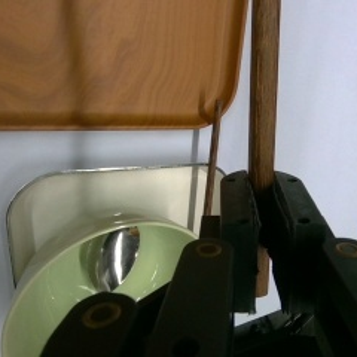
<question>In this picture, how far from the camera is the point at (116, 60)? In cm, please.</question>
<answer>Depth: 20.2 centimetres.</answer>
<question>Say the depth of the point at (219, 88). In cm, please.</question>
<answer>Close to 23.2 centimetres.</answer>
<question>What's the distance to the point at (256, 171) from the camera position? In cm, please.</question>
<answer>Depth: 9.4 centimetres.</answer>
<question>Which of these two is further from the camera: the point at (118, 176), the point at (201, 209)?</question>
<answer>Looks like the point at (201, 209).</answer>
